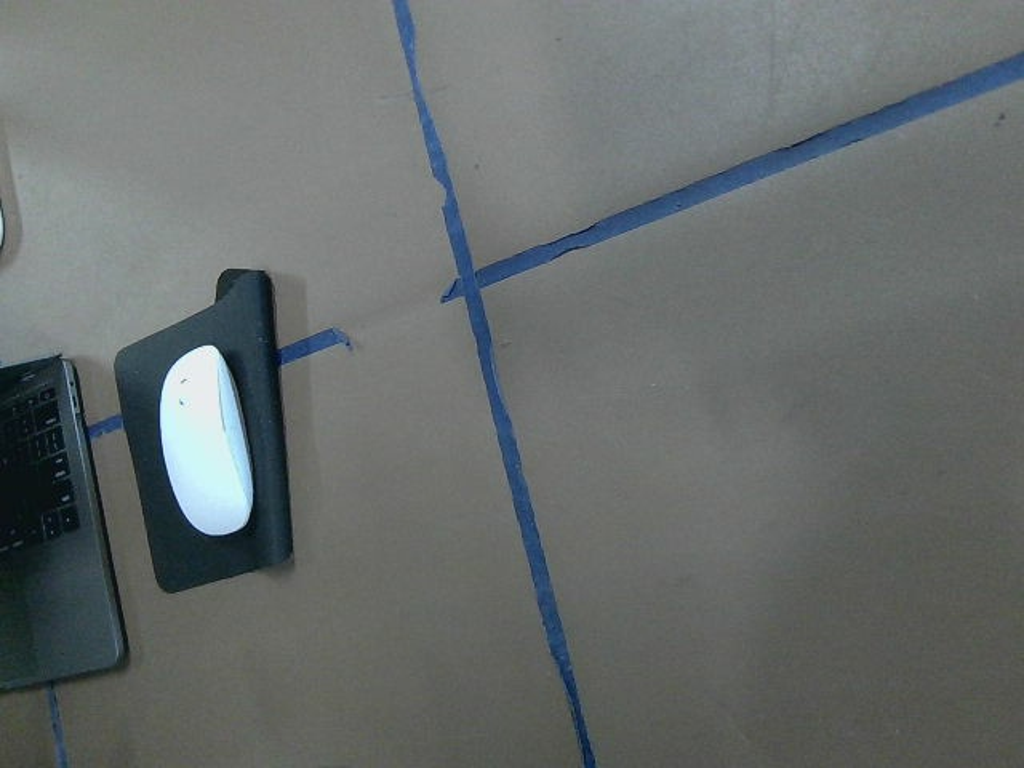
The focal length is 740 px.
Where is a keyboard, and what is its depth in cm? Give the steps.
Location: (37, 495)
Endpoints: (15, 400), (41, 543)
Span in pixels = √((41 − 15)² + (543 − 400)²) = 145 px
Physical span ≈ 10.5 cm
Depth = focal length × physical span ÷ span in pixels = 740 × 10.5 ÷ 145 = 53.6 cm
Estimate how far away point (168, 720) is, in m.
0.477
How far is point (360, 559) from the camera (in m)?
0.418
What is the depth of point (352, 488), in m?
0.421
